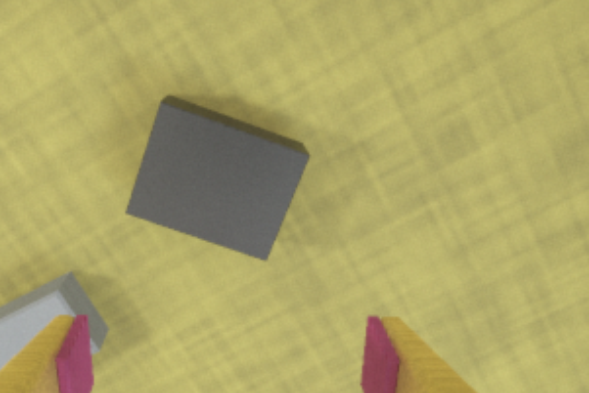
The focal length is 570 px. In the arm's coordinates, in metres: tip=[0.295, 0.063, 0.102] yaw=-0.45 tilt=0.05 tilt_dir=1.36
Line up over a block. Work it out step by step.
Block: pixel (216, 178)
Going straight down, the gripper lands at: (230, 203)
Error right in the picture ≈ -0.005 m
Error up in the picture ≈ 0.009 m
Picture right, in the arm's axes = (cos(yaw), sin(yaw)) = (cos(-0.45), sin(-0.45)) = (0.900, -0.435)
Picture up, in the arm's axes = (-sin(yaw), cos(yaw)) = (0.435, 0.900)
Move = error right * picture right + error up * picture up = -0.005 * (0.900, -0.435) + 0.009 * (0.435, 0.900) = (-0.001, 0.010) m
Goal = tip + move = (0.295, 0.063) + (-0.001, 0.010) = (0.294, 0.073) m
Length of the move = sqrt((-0.001)^2 + 0.010^2) = 0.010 m
Lined up to begin with (within 0.02 m)? 0.010 < 0.02, so yes
